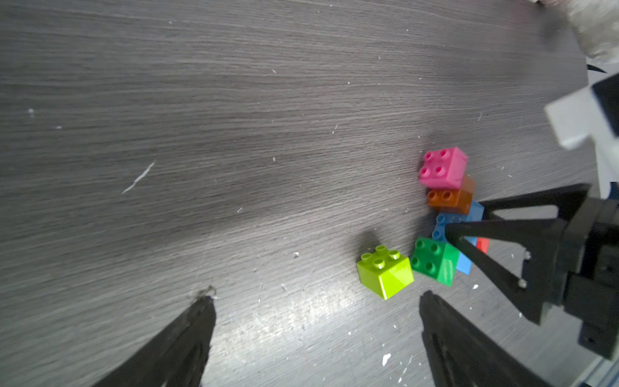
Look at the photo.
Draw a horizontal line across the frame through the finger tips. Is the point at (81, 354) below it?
yes
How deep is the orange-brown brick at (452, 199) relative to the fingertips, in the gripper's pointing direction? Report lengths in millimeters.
around 111 millimeters
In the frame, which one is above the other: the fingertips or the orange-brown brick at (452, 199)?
the orange-brown brick at (452, 199)
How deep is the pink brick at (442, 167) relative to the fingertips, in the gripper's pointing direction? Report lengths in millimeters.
around 121 millimeters
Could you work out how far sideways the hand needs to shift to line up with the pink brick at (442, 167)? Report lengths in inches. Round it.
right: 5 inches
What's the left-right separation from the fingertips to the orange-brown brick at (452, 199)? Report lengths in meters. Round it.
right: 0.13 meters
